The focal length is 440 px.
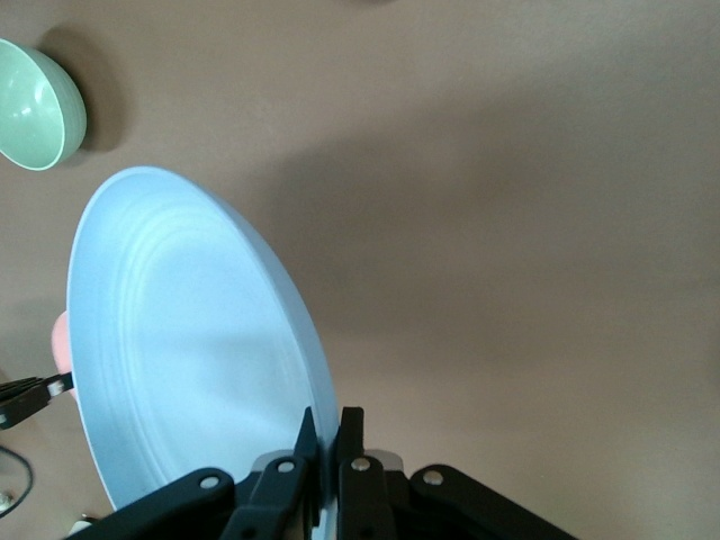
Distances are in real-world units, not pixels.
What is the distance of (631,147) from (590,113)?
44mm

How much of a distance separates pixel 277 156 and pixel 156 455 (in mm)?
315

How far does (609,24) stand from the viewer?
32.2cm

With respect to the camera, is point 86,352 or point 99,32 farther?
point 99,32

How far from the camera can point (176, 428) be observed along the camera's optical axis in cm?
23.4

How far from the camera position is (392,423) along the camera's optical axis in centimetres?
56.1

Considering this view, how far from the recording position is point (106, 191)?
0.188 m

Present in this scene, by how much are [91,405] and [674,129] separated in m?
0.446

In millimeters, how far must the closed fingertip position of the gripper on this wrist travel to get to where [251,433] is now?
66

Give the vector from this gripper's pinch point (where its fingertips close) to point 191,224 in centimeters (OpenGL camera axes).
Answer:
(-6.4, 8.0, -2.5)

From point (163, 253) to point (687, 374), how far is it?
46.5 cm

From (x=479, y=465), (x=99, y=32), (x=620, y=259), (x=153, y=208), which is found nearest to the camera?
(x=153, y=208)

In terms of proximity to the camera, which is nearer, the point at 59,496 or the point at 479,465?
the point at 479,465

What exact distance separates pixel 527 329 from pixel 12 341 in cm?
88.9

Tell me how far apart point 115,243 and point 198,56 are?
1.030 ft

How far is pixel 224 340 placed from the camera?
0.205 metres

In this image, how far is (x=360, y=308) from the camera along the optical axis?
0.504 meters

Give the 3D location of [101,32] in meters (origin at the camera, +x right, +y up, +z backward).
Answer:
(-0.283, 0.260, -0.467)

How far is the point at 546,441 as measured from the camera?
495 mm

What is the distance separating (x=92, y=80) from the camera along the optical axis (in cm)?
49.7

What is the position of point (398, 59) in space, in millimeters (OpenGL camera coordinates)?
(32, 187, -381)

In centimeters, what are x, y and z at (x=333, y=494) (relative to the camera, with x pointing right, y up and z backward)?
(-0.9, -6.7, -13.0)

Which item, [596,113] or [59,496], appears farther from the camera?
[59,496]

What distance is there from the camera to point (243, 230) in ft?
0.479

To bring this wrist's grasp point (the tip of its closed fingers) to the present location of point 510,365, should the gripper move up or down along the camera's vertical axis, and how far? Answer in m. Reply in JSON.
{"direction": "down", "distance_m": 0.041}

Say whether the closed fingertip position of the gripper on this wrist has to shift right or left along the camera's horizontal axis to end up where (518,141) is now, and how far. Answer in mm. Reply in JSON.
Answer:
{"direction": "right", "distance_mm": 145}

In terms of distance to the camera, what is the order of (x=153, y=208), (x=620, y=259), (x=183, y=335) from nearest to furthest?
1. (x=153, y=208)
2. (x=183, y=335)
3. (x=620, y=259)
